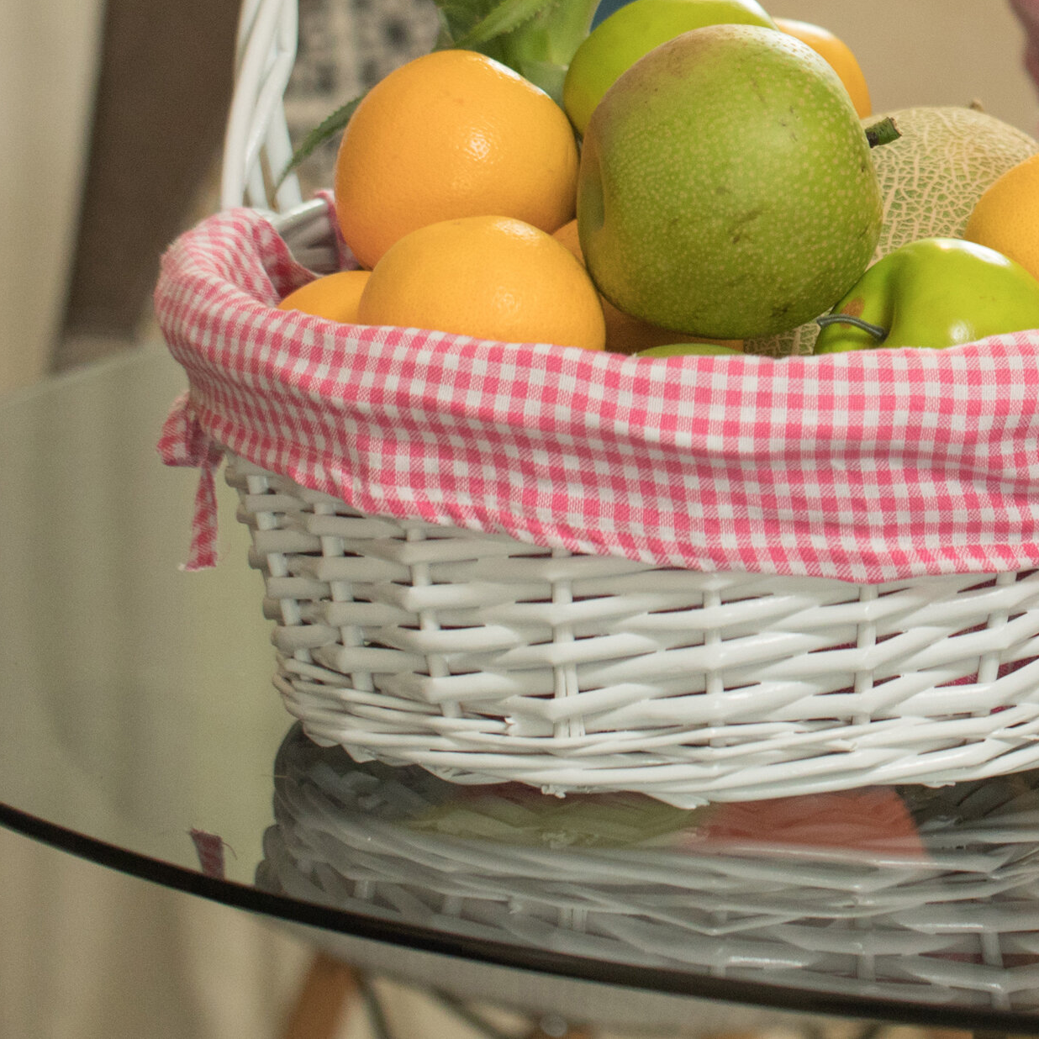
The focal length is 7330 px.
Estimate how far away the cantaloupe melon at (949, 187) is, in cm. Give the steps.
Endpoints: (870, 150), (1038, 149)
Physical span ≈ 5.6 cm
Span in pixels = √((1038 - 870)² + (150 - 149)²) = 168 px
Depth = focal length · physical span / span in pixels = 7330 · 5.6 / 168 = 244.3 cm
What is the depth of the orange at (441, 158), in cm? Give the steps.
Endpoints: (336, 161), (576, 161)
Physical span ≈ 7.6 cm
Span in pixels = 576 - 336 = 240 px
Depth = focal length · physical span / span in pixels = 7330 · 7.6 / 240 = 232.1 cm
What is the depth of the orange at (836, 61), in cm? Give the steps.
Endpoints: (778, 18), (871, 115)
Physical span ≈ 4.5 cm
Span in pixels = √((871 - 778)² + (115 - 18)²) = 134 px
Depth = focal length · physical span / span in pixels = 7330 · 4.5 / 134 = 246.2 cm
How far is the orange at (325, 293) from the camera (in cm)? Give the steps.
Endpoints: (282, 299), (363, 298)
Physical span ≈ 2.5 cm
Span in pixels = √((363 - 282)² + (299 - 298)²) = 81 px
Depth = focal length · physical span / span in pixels = 7330 · 2.5 / 81 = 226.2 cm
